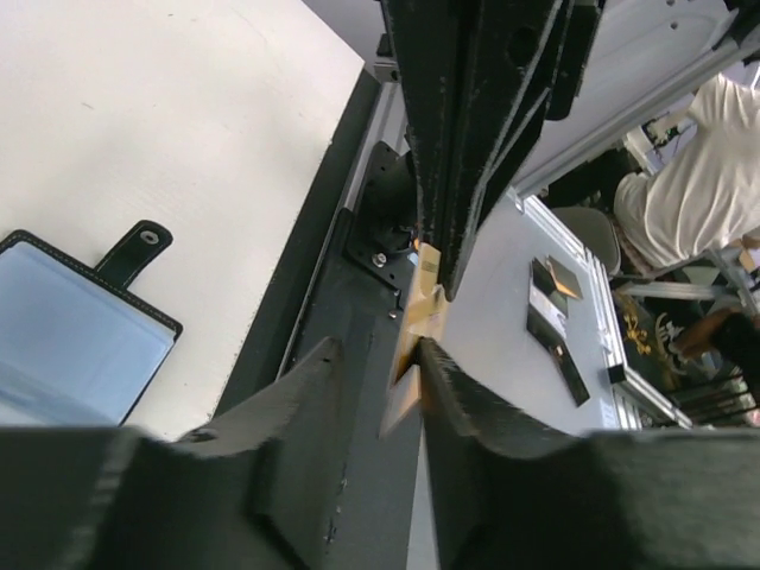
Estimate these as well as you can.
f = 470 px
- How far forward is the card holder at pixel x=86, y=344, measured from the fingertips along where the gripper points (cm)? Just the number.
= 5
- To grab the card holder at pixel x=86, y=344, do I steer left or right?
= left
